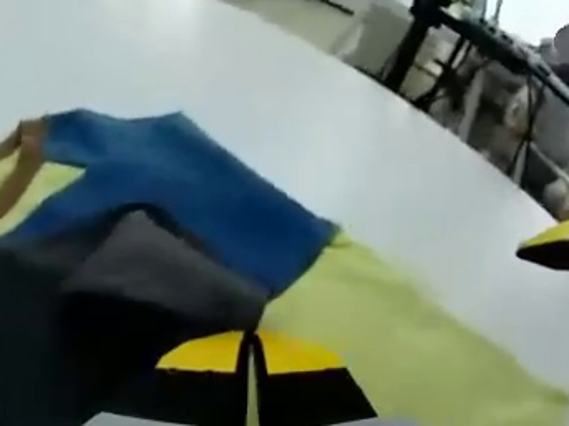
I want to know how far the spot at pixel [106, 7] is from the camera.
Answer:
38.1 cm.
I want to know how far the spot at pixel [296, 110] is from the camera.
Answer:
31.8 cm.
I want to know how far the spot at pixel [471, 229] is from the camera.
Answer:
28.2 cm.
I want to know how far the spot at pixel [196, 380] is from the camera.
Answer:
7.8 cm.
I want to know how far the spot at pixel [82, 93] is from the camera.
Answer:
24.1 cm.
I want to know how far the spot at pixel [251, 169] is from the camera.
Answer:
22.9 cm.
